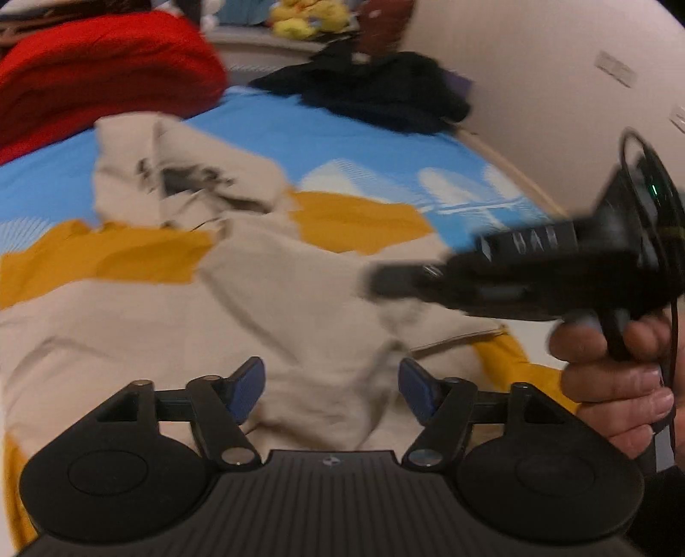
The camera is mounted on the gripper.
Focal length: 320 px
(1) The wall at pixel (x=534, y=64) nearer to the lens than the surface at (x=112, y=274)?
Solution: no
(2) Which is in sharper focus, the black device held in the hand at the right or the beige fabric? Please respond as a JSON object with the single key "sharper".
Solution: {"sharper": "beige fabric"}
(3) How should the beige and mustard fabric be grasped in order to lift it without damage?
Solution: Pinch a raised fold gently, then lift slowly.
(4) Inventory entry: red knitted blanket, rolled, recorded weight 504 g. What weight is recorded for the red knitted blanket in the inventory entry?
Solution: 504 g
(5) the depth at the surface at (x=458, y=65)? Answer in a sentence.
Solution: The depth is 120.1 cm.
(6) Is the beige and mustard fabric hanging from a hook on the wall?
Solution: No, it is not.
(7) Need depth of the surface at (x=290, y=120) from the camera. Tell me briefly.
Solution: 70.8 cm.
